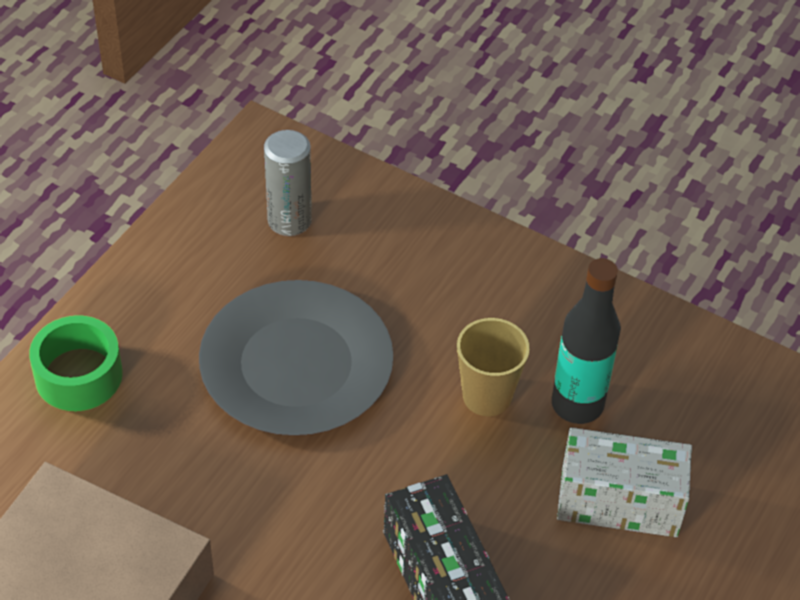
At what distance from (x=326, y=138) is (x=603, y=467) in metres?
0.62

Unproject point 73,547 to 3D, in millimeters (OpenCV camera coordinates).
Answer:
(-324, 245, 1679)

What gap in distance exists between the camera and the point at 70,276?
3.19 meters

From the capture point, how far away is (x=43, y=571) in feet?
5.45

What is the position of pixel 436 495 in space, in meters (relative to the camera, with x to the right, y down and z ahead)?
(0.037, 0.199, 1.721)

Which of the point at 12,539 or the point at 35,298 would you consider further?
the point at 35,298

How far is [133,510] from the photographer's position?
5.602 feet

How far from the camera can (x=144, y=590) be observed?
5.416ft

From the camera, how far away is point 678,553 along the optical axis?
1776 millimetres

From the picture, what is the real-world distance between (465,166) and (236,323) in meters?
1.52

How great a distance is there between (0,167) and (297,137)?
155.8 centimetres

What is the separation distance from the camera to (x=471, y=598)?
1.65 m

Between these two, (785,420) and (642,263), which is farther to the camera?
(642,263)

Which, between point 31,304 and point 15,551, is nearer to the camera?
point 15,551

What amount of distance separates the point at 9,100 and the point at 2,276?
0.47 metres

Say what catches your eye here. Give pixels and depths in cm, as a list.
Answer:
- bottle (588,348): 177.0 cm

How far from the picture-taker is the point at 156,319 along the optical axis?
195.2cm

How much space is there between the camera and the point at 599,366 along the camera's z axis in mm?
1796
